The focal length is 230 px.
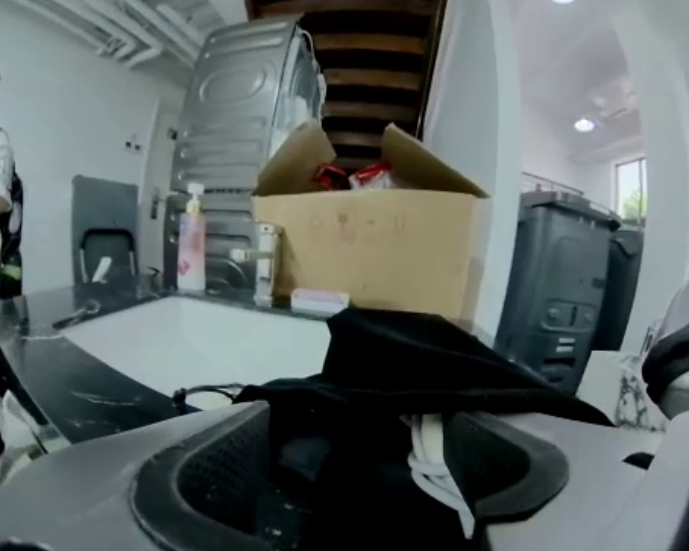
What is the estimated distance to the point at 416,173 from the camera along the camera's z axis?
574 millimetres

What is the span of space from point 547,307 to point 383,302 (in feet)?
2.47

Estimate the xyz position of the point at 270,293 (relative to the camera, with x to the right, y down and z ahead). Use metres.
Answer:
(-0.169, 0.041, 0.513)

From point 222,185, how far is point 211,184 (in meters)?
0.05

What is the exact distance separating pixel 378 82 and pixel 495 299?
5.647 feet

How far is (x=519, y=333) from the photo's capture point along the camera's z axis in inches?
30.45

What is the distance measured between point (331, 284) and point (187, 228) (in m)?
0.38

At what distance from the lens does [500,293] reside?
679 mm

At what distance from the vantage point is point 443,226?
1.496 feet

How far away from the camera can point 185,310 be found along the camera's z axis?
42.5 centimetres

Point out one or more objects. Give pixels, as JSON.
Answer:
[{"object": "black table", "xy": [64, 357]}]

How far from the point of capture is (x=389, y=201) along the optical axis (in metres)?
0.46

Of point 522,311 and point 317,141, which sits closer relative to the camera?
point 317,141

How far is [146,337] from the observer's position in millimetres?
273

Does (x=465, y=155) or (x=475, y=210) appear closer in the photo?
(x=475, y=210)

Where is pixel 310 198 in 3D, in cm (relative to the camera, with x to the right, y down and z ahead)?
(-7.7, -17.3, 50.1)

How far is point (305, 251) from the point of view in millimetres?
532

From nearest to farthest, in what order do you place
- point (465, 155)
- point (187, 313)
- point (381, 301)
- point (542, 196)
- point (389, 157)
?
point (187, 313) → point (381, 301) → point (389, 157) → point (542, 196) → point (465, 155)
